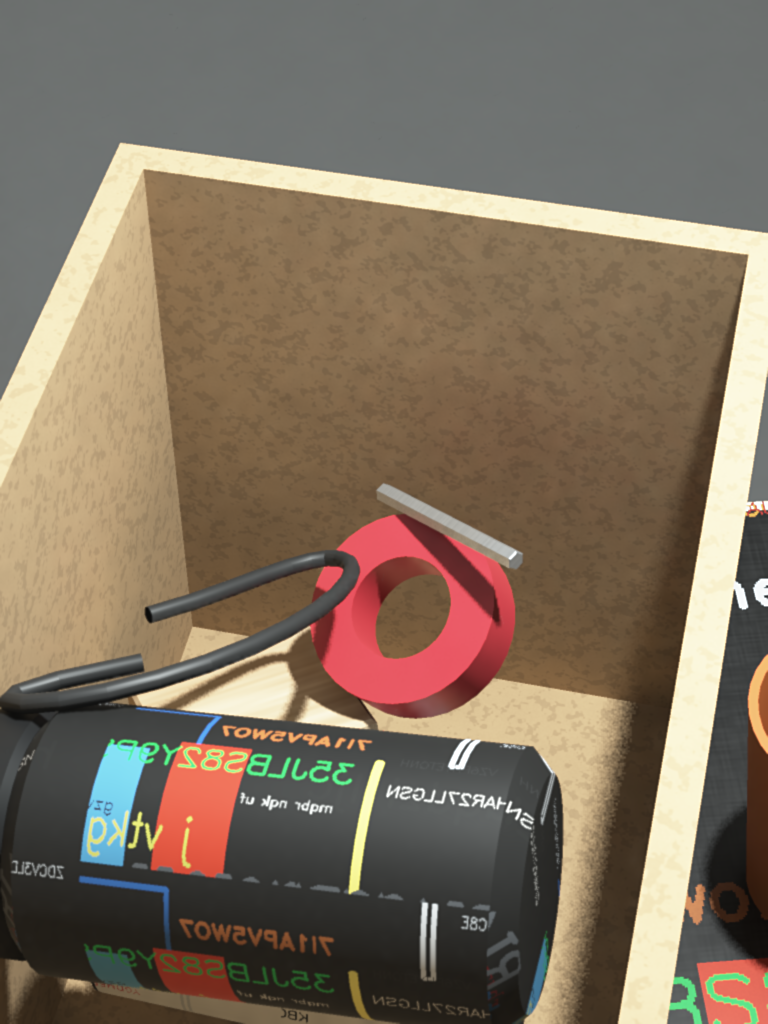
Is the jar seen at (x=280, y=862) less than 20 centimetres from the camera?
No

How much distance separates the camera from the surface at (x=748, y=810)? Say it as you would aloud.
Seventy-three centimetres

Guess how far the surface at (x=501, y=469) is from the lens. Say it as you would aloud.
Seventy-four centimetres

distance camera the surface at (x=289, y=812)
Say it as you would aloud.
Fifty-four centimetres

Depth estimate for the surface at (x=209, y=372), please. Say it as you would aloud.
Seventy-four centimetres

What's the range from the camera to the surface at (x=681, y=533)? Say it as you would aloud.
Seventy-four centimetres

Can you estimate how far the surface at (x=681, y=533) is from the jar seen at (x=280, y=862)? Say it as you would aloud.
Twenty-five centimetres

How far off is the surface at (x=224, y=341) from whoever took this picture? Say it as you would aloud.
Seventy-two centimetres

